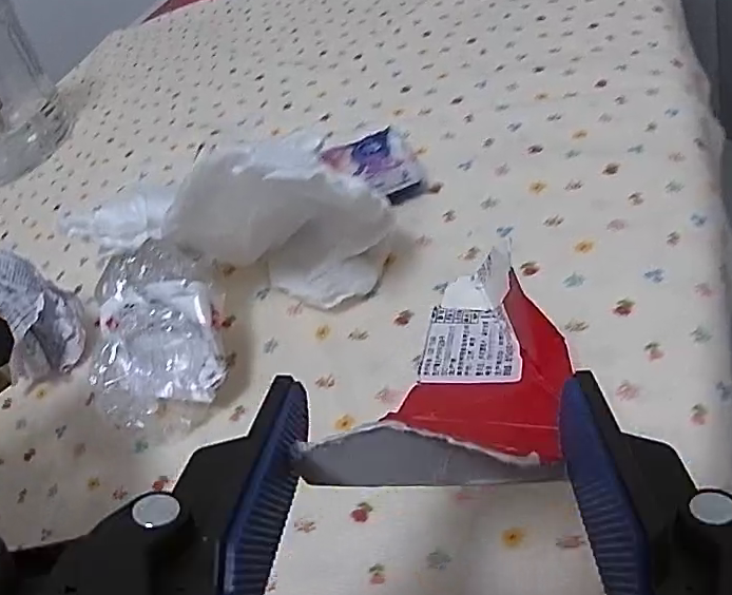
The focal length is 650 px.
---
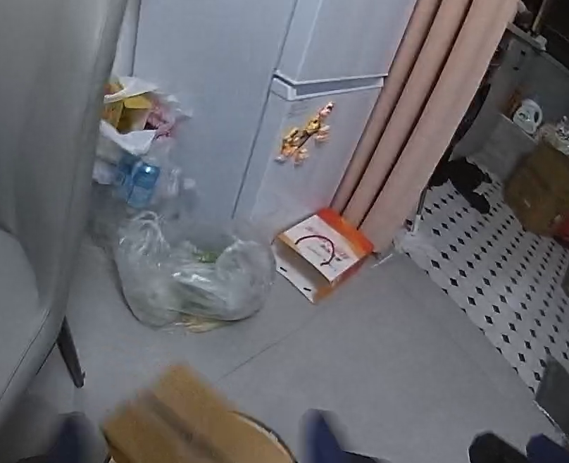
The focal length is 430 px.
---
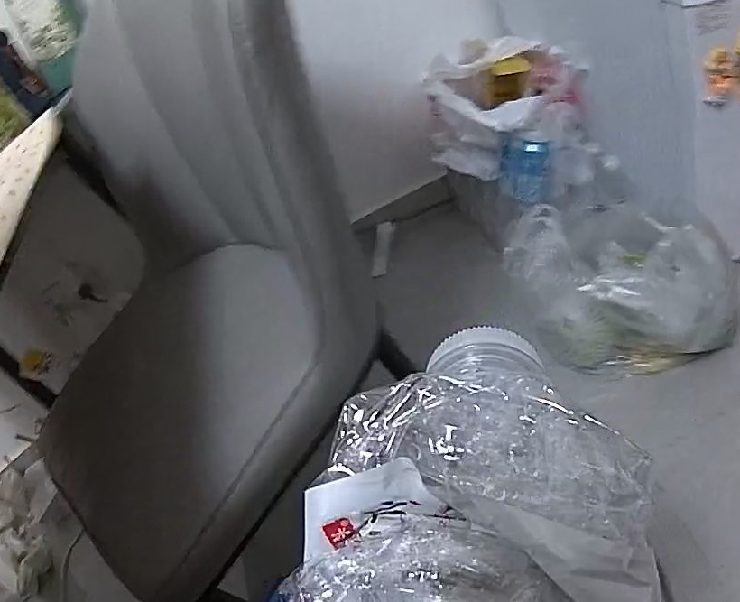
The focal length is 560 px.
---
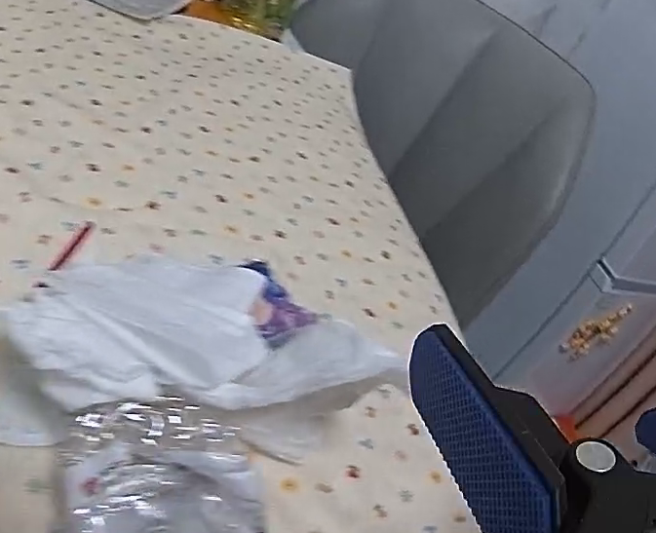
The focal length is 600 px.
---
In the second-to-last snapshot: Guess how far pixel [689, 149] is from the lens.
About 724 millimeters.

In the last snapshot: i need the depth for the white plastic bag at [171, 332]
About 227 millimeters.

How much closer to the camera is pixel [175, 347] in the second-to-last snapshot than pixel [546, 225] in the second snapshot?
1591 millimeters.

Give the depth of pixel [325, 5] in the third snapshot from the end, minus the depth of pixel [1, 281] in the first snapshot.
441 millimeters.

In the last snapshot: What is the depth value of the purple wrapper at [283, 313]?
About 316 millimeters.

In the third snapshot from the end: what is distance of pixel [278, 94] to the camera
About 878 millimeters.

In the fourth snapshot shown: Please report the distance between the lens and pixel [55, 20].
About 469 millimeters.

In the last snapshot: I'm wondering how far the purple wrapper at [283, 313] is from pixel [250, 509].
About 123 millimeters.

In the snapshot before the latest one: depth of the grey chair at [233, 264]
About 704 millimeters.

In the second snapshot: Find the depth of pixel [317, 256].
About 1219 millimeters.

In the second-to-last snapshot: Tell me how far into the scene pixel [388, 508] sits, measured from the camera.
About 98 millimeters.

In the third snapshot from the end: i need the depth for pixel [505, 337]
About 1473 millimeters.

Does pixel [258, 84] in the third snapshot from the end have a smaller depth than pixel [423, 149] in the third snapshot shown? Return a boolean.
True

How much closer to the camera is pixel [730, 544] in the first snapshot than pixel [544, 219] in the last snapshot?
614 millimeters.

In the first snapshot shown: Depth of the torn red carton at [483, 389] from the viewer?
About 134 millimeters.

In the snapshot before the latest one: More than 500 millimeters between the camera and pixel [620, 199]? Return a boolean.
True

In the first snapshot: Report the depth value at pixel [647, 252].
About 252 millimeters.

